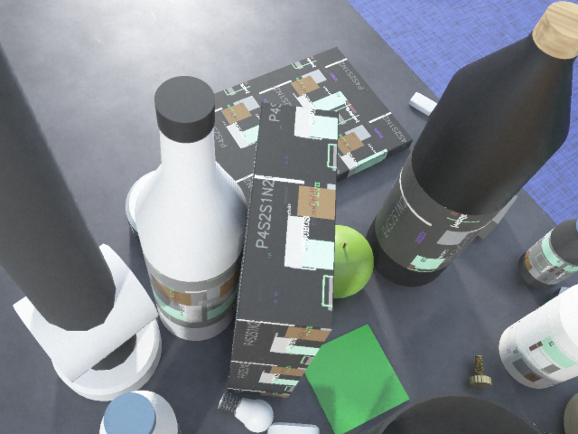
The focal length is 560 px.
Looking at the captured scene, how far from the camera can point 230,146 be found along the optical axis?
0.613 metres

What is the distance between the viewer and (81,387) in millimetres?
458

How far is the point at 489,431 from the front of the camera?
47.9 centimetres

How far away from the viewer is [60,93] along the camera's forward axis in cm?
63.7

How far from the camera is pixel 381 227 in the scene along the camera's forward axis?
21.17 inches

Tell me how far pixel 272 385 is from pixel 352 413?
8.9 cm

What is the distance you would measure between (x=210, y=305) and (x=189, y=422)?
12.1cm

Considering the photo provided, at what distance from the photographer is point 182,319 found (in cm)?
46.9

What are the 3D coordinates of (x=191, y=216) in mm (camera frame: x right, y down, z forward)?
(-60, 0, 337)

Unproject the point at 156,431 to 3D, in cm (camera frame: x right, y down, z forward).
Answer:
(-8.4, 13.6, 35.3)

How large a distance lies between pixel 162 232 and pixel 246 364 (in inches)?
4.98

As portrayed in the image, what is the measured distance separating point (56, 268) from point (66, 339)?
0.084 meters

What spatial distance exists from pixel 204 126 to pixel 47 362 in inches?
12.98

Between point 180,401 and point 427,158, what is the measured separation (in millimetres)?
299

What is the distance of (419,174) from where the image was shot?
445 mm

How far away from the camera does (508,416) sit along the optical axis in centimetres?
43.8

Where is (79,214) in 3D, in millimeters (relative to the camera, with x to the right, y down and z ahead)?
(-119, -1, 314)

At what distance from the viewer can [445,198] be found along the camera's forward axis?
0.433 metres
